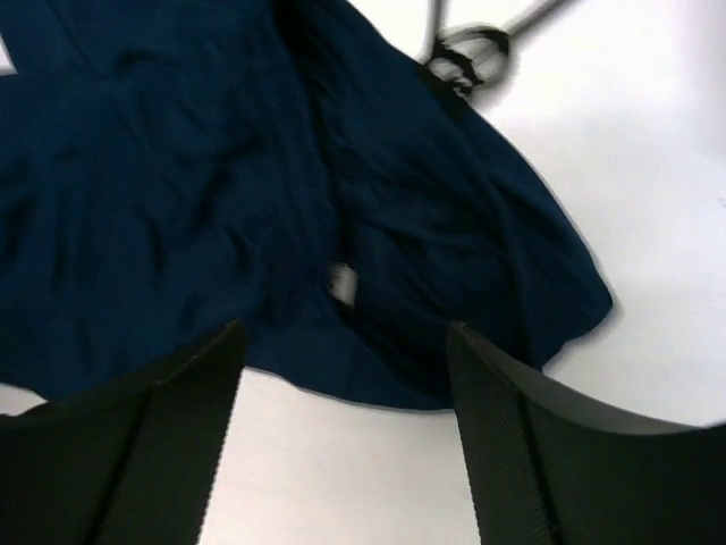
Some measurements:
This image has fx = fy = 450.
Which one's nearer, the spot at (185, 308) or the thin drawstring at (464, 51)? thin drawstring at (464, 51)
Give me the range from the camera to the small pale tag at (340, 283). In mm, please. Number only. 294
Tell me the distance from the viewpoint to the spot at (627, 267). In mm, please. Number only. 262
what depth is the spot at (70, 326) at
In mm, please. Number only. 345
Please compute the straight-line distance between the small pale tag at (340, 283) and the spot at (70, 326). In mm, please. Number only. 227
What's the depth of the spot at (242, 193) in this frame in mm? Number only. 293
